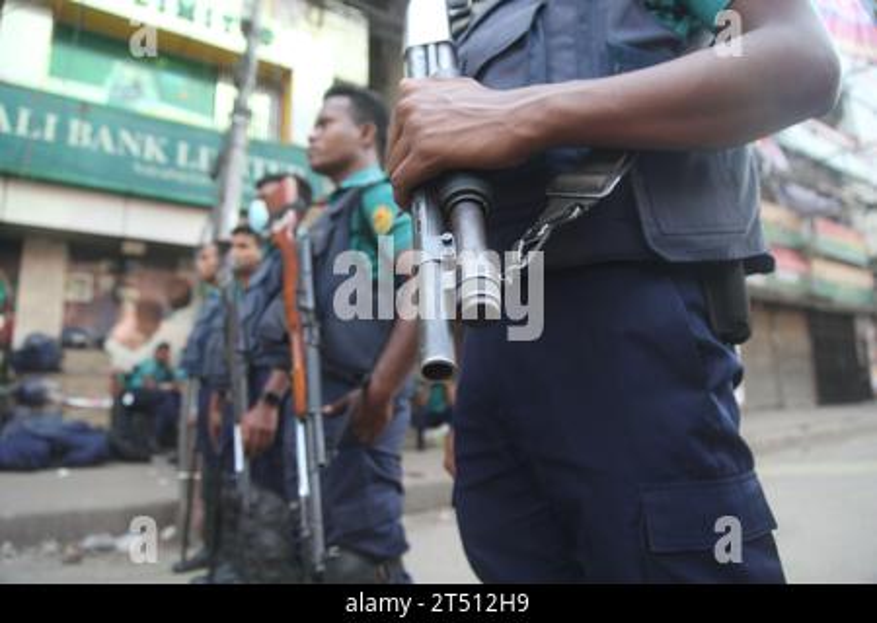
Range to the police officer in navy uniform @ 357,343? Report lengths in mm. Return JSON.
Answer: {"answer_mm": 2267}
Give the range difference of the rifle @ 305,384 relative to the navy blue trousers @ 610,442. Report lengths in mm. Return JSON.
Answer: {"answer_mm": 1064}
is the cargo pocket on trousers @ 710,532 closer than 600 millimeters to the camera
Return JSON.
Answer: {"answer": false}
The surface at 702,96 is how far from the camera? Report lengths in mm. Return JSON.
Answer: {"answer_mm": 1069}
